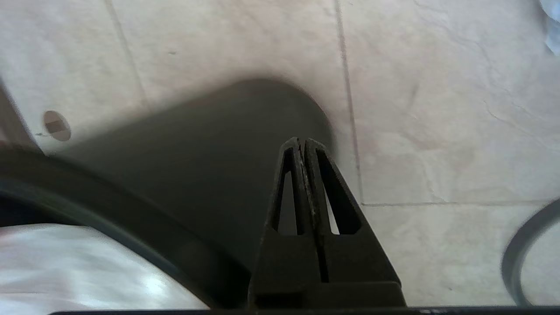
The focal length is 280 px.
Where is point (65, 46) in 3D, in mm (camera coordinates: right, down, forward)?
(-356, -186, 466)

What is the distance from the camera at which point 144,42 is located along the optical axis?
1.362 feet

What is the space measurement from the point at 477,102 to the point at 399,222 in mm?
183

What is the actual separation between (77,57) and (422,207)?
58.8 centimetres

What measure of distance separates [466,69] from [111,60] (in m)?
0.496

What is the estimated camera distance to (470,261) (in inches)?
15.49

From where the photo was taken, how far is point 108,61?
1.474ft

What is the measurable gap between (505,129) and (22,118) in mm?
819

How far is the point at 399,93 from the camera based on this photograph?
0.337m

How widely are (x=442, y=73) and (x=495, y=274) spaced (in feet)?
0.963

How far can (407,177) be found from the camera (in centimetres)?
37.4

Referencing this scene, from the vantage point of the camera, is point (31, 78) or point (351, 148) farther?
point (31, 78)

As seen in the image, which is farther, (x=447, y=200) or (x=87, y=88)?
(x=87, y=88)

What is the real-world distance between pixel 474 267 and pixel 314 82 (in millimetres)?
343

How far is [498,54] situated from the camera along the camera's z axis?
0.961ft

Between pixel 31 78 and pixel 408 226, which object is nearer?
pixel 408 226

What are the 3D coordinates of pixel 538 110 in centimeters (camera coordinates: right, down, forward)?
(28.0, -5.2, 30.3)

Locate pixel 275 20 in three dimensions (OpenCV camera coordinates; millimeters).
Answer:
(-6, -169, 346)

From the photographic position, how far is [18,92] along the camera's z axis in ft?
1.789

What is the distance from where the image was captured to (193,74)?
0.410 m

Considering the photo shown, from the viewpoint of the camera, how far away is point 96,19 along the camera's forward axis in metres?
0.428
